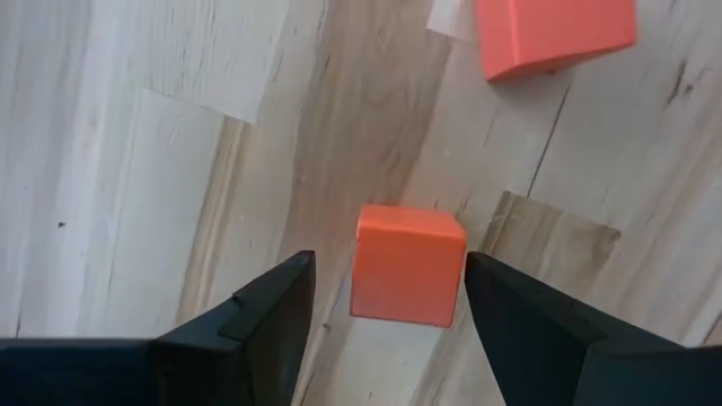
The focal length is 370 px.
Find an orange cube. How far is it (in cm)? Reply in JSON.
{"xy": [407, 263], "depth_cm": 10.2}
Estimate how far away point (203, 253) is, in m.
0.135
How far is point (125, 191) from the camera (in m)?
0.132
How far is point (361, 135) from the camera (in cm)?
12.4
